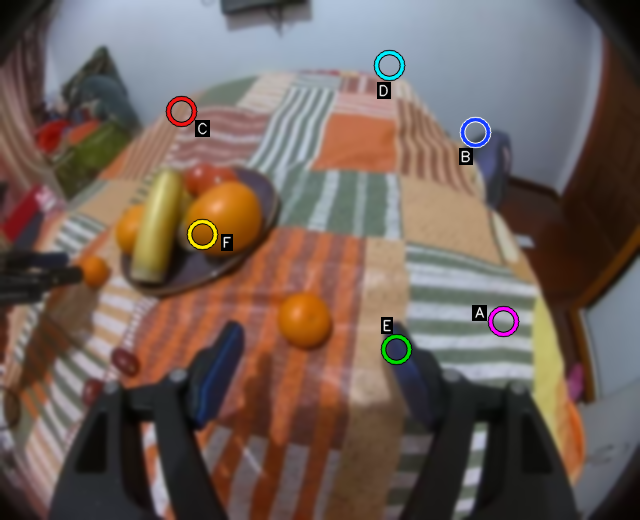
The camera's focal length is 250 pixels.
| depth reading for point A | 15 cm |
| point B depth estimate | 104 cm |
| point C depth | 40 cm |
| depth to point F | 18 cm |
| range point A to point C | 63 cm |
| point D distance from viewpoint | 86 cm |
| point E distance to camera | 9 cm |
